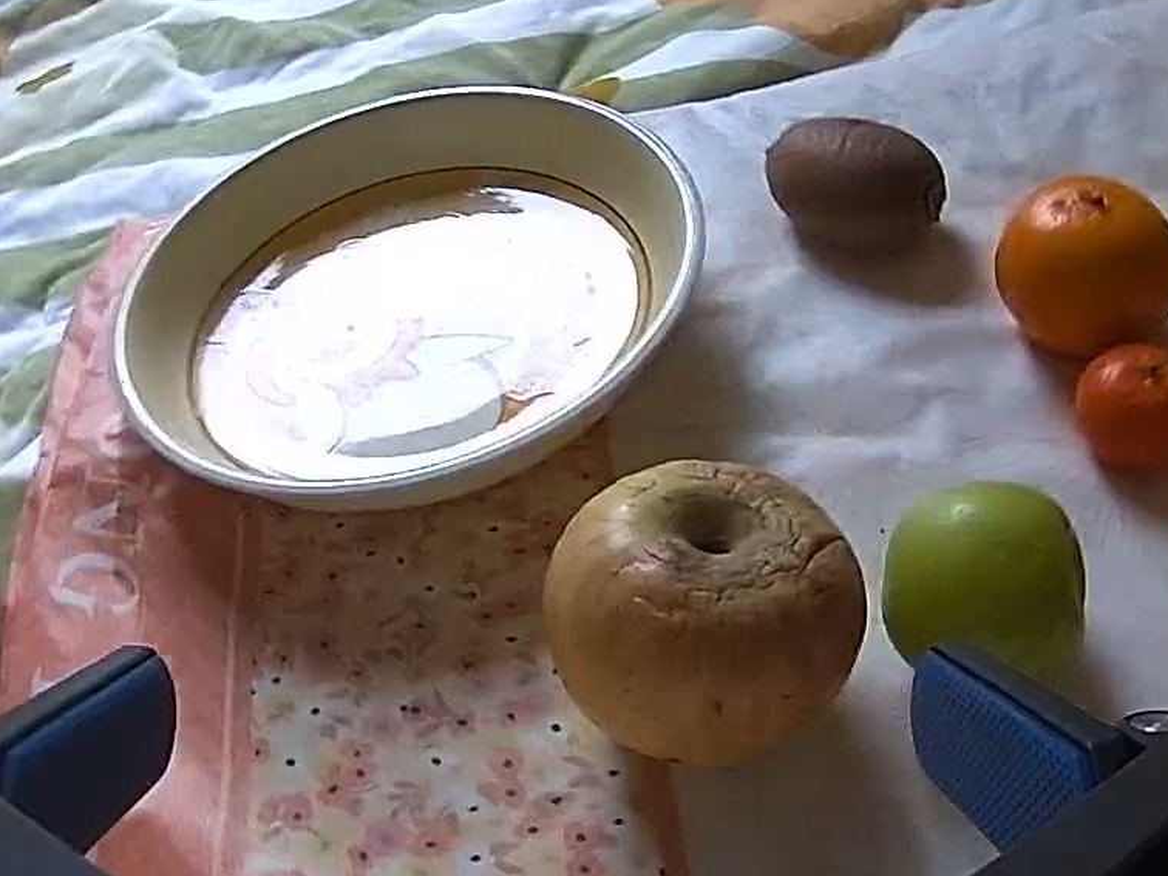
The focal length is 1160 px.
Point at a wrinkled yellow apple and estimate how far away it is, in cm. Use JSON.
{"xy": [703, 612], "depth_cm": 23.1}
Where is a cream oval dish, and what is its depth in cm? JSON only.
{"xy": [414, 295], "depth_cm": 40.0}
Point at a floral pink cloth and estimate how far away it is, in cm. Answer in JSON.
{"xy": [414, 805], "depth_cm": 27.4}
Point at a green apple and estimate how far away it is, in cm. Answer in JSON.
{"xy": [981, 577], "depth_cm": 24.3}
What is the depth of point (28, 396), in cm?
69.9
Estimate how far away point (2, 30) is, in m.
1.082
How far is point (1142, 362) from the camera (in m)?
0.293
